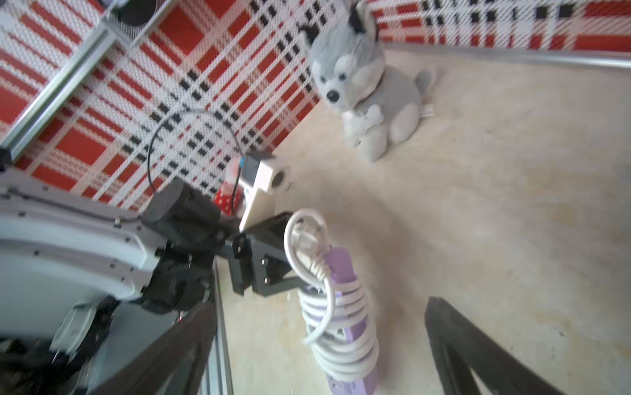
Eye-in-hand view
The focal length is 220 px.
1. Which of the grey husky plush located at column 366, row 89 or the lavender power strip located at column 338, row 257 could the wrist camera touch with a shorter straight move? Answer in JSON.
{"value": "the lavender power strip"}
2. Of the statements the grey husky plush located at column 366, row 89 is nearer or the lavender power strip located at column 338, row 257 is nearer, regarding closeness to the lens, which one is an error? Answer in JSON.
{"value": "the grey husky plush is nearer"}
